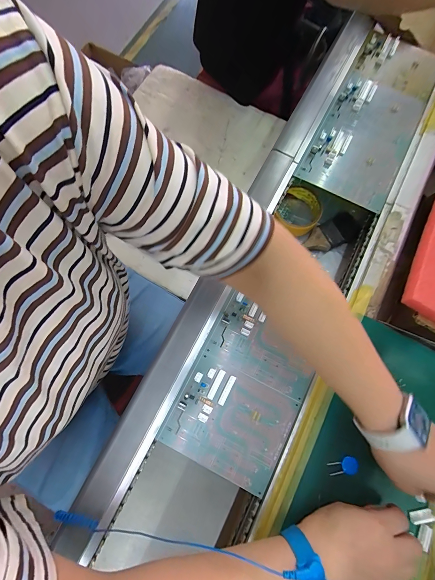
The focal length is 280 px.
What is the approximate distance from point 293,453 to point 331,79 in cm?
60.1

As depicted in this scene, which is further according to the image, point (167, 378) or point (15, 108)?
point (167, 378)

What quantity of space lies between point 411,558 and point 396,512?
0.117 feet

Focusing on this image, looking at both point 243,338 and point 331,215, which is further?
point 331,215

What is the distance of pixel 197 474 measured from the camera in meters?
0.400

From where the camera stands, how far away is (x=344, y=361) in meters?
0.273

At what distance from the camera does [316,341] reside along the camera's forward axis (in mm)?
280

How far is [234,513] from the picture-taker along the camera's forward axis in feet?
1.109

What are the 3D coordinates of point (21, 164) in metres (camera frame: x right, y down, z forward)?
(-0.114, -0.072, 0.162)

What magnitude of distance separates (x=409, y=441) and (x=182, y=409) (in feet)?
0.774

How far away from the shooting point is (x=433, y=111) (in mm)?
515

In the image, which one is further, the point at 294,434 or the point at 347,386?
the point at 294,434

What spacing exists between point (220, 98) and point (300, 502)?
0.879 meters

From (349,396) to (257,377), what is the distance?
11.5 centimetres

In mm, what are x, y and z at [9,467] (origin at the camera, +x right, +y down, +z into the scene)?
(-178, 153, 215)

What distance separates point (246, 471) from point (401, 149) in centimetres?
54.5

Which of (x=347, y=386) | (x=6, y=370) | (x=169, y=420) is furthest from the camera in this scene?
(x=169, y=420)

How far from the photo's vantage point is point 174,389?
33.9cm

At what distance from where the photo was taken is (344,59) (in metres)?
0.526

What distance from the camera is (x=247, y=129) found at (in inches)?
30.62

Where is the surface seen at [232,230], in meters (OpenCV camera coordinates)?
(0.012, -0.049, 0.242)

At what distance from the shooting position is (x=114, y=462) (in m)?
0.304

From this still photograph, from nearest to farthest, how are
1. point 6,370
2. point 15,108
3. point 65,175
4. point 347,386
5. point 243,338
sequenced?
point 15,108, point 65,175, point 6,370, point 347,386, point 243,338
